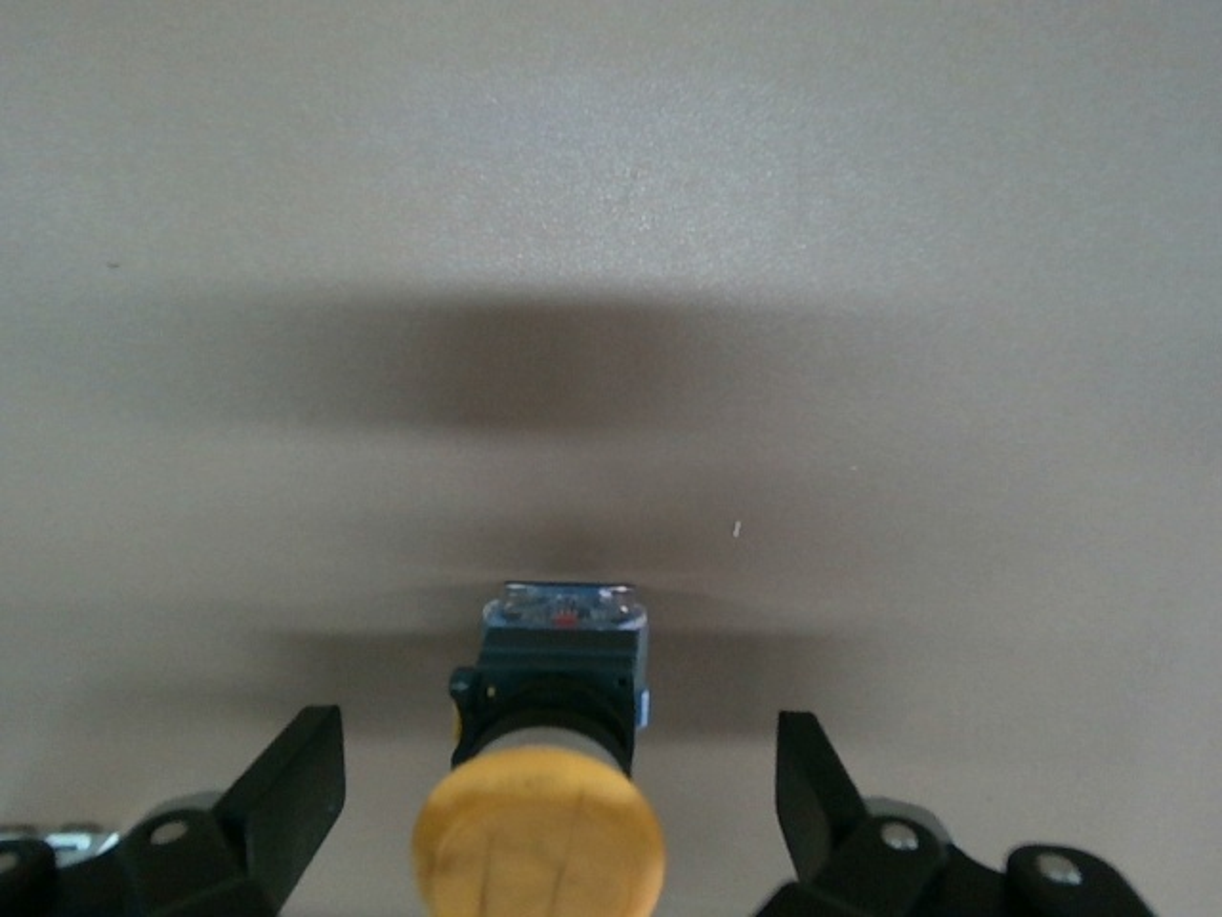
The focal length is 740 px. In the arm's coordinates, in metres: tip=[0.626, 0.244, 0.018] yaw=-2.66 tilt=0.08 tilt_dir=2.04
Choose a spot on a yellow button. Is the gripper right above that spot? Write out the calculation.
Yellow button: pixel (531, 831)
Going straight down, the gripper lands at: (571, 683)
Error right in the picture: about -0.002 m
Error up in the picture: about 0.018 m, after correcting for the viewing angle (in raw pixels, the point is below the landing spot)
Picture right, in the arm's axes = (cos(yaw), sin(yaw)) = (cos(-2.66), sin(-2.66)) = (-0.886, -0.463)
Picture up, in the arm's axes = (-sin(yaw), cos(yaw)) = (0.463, -0.886)
Move = error right * picture right + error up * picture up = -0.002 * (-0.886, -0.463) + 0.018 * (0.463, -0.886) = (0.010, -0.015) m
Target = tip + move = (0.626, 0.244) + (0.010, -0.015) = (0.636, 0.229) m
Length of the move = sqrt(0.010^2 + (-0.015)^2) = 0.018 m
Lined up (within 0.02 m)? 0.018 < 0.02, so yes
